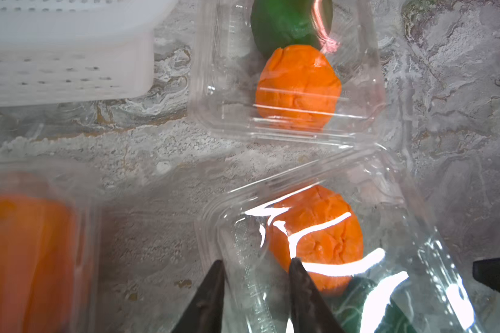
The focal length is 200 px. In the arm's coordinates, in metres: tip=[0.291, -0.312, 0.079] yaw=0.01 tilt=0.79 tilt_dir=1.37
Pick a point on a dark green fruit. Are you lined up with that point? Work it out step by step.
Dark green fruit: pixel (283, 15)
Spot straight below the gripper: (239, 248)
Offset right in the image ≈ 0.025 m
Offset up in the image ≈ 0.167 m
Image right, in the arm's axes = (cos(yaw), sin(yaw)) = (cos(0.01), sin(0.01)) = (1.000, 0.010)
Image up, in the arm's axes = (-sin(yaw), cos(yaw)) = (-0.010, 1.000)
Move = offset right × image right + offset up × image up = 0.025 × (1.000, 0.010) + 0.167 × (-0.010, 1.000) = (0.023, 0.167) m
Goal = tip + move = (0.291, -0.312) + (0.023, 0.167) = (0.314, -0.145) m
Length of the move = √(0.023² + 0.167²) = 0.169 m
Lined up (within 0.02 m)? 0.169 ≥ 0.02, so no
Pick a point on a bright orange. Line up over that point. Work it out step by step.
Bright orange: pixel (318, 235)
Spot straight below the gripper: (239, 248)
Offset right in the image ≈ 0.045 m
Offset up in the image ≈ 0.011 m
Image right, in the arm's axes = (cos(yaw), sin(yaw)) = (cos(0.01), sin(0.01)) = (1.000, 0.010)
Image up, in the arm's axes = (-sin(yaw), cos(yaw)) = (-0.010, 1.000)
Move = offset right × image right + offset up × image up = 0.045 × (1.000, 0.010) + 0.011 × (-0.010, 1.000) = (0.045, 0.011) m
Goal = tip + move = (0.291, -0.312) + (0.045, 0.011) = (0.336, -0.301) m
Length of the move = √(0.045² + 0.011²) = 0.046 m
Lined up to begin with (within 0.02 m)? 0.046 ≥ 0.02, so no
